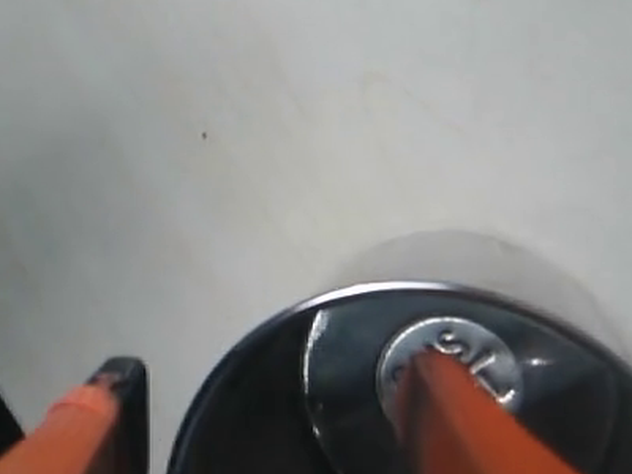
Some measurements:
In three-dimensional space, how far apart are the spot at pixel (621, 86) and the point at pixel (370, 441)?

4.0 inches

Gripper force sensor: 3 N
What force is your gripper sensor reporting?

My gripper force sensor is reporting 3 N.

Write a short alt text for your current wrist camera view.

Orange-tipped gripper fingers reach toward a shiny, dark round object on a pale surface.

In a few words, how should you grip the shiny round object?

Gently, by its rim, without scratching it.

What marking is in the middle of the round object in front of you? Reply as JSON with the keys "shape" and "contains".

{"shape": "circle", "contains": "raised lettering"}

